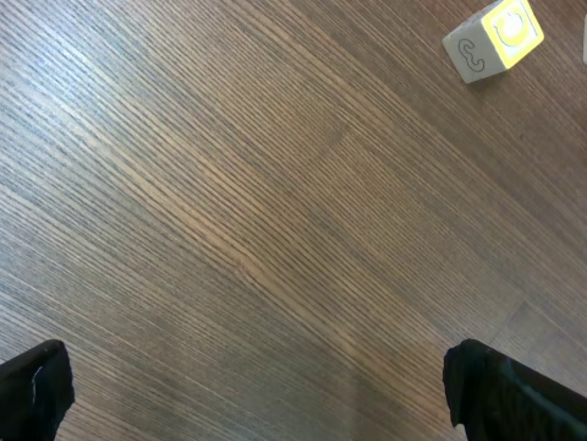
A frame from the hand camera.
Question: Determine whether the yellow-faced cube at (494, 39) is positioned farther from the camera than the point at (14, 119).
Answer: Yes.

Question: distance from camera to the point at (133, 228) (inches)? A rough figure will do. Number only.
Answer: 7

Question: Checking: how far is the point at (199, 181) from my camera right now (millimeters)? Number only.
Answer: 197

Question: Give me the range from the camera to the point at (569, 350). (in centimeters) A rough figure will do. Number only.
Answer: 28

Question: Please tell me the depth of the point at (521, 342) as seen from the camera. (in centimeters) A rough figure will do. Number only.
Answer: 27

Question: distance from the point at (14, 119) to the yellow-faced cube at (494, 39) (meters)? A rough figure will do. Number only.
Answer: 0.24

